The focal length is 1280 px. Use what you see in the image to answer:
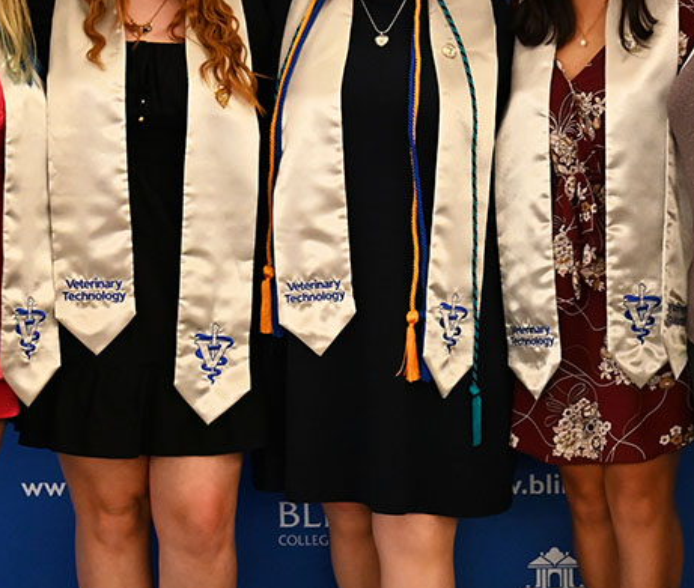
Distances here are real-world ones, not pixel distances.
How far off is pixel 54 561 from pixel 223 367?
2.76 ft

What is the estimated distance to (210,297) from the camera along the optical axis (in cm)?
220

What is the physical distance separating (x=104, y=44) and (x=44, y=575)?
4.01 ft

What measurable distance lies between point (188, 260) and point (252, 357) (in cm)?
20

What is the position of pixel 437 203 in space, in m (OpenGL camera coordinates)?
(0.15, 0.15, -2.14)

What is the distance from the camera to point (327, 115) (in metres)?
2.15

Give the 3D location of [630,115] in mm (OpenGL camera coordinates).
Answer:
(472, 299, -2130)

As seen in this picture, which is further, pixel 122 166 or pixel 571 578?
pixel 571 578

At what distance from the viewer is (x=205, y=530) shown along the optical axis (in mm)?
2247

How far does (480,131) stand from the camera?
7.12 feet

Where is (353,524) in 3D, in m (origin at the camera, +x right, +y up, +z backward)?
(0.01, -0.41, -2.26)

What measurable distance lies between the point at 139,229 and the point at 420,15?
60 centimetres

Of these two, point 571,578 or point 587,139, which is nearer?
point 587,139

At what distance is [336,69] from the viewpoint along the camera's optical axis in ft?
7.11

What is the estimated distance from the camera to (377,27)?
2193mm

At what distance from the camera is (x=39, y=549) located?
9.08 feet

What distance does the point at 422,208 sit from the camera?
2132mm

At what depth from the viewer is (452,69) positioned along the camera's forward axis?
85.3 inches

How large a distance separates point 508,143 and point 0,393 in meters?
0.95

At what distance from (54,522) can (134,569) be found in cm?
53
